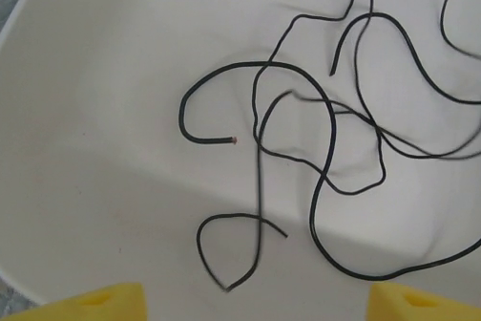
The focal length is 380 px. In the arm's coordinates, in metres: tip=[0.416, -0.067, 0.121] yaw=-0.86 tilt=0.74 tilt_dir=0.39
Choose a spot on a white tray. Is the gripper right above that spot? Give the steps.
White tray: pixel (84, 191)
Where the gripper would land: (206, 282)
Error right in the image ≈ -0.057 m
Error up in the image ≈ 0.040 m
Image right, in the arm's axes = (cos(yaw), sin(yaw)) = (cos(-0.86), sin(-0.86)) = (0.652, -0.758)
Image up, in the arm's axes = (-sin(yaw), cos(yaw)) = (0.758, 0.652)
Move = error right × image right + error up × image up = -0.057 × (0.652, -0.758) + 0.040 × (0.758, 0.652) = (-0.007, 0.069) m
Target = tip + move = (0.416, -0.067) + (-0.007, 0.069) = (0.409, 0.002) m
Distance to move = √((-0.007)² + 0.069²) = 0.069 m
Lined up (within 0.02 m)? 0.069 ≥ 0.02, so no
